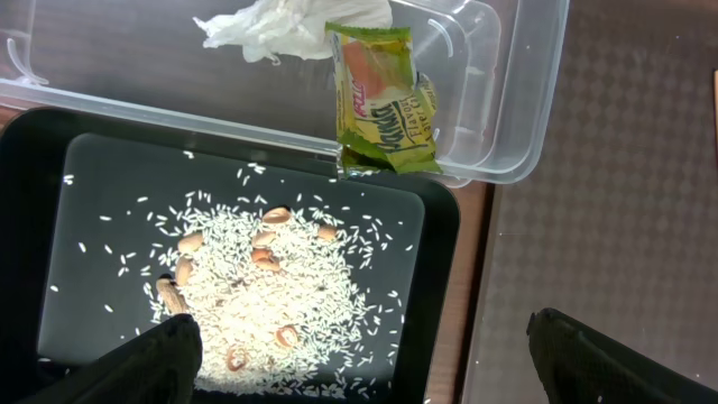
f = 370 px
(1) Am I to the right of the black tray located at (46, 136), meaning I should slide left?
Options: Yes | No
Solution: Yes
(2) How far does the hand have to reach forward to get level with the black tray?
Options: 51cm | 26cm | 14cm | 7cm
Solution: 14cm
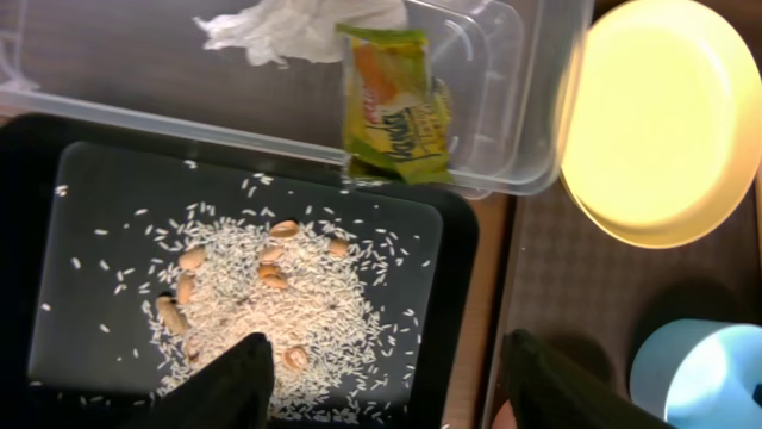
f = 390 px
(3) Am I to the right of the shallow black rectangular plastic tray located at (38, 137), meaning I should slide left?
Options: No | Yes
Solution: Yes
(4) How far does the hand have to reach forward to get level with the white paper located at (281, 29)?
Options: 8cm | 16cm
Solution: 16cm
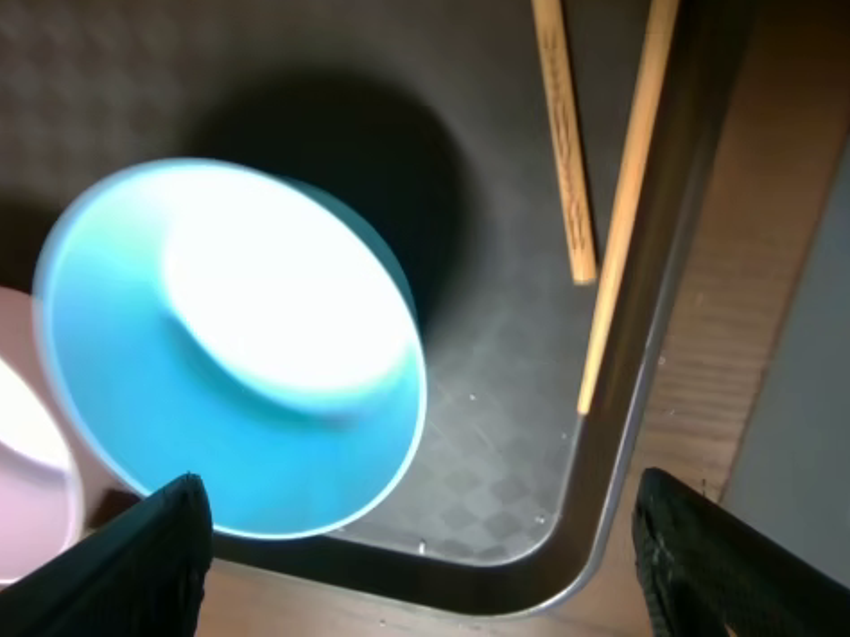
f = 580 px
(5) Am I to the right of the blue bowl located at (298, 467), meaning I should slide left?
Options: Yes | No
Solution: Yes
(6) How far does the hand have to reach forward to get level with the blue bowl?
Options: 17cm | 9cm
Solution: 9cm
